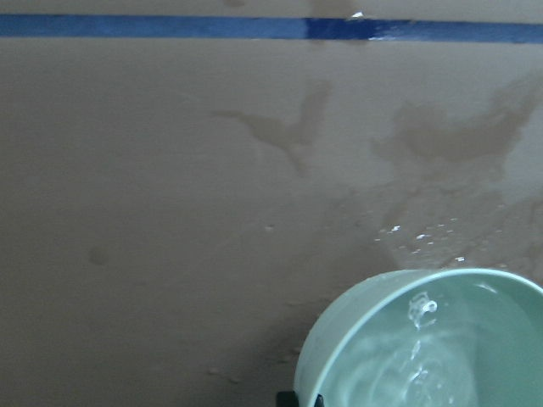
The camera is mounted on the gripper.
Q: Give me the range from the camera to the spot at (253, 158). Answer in cm.
A: About 19.0 centimeters.
Q: Range to the spot at (443, 87) in cm?
A: About 20.3 centimeters.
Q: How far does the camera sit from the spot at (44, 297) in cm?
A: About 18.1 centimeters.
Q: What is the distance between the camera and the spot at (345, 223) in cm?
A: About 20.2 centimeters.
Q: Could you estimate how far the spot at (430, 391) is from the camera in cm?
A: About 18.9 centimeters.
